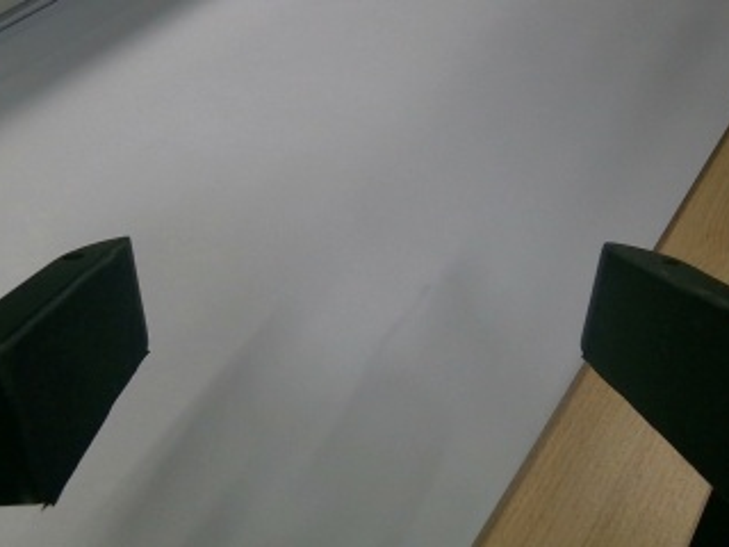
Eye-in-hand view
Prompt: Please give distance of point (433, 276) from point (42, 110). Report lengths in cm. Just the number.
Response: 14.7

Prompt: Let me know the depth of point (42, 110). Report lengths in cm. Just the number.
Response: 16.5

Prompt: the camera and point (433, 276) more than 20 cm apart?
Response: No

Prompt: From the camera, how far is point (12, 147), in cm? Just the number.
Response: 15.7

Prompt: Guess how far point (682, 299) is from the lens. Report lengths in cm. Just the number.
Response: 7.7

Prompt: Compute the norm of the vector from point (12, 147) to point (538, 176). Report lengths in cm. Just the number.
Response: 17.6

